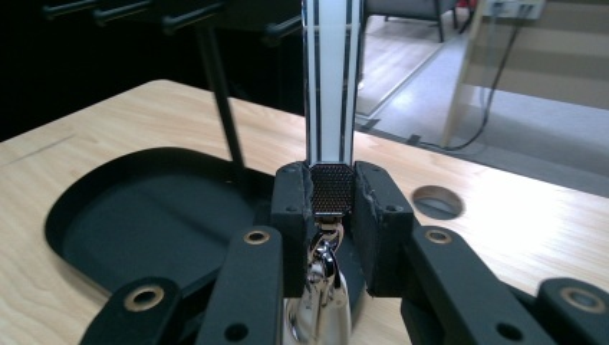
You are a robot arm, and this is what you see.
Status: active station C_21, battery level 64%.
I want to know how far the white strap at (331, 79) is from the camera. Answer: approx. 89 millimeters
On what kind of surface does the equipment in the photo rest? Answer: It rests on a table with a light wood-grain finish.
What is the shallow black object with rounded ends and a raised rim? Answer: It is a black tray.
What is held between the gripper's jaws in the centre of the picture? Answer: A striped strap with a metal clasp
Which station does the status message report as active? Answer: C_21
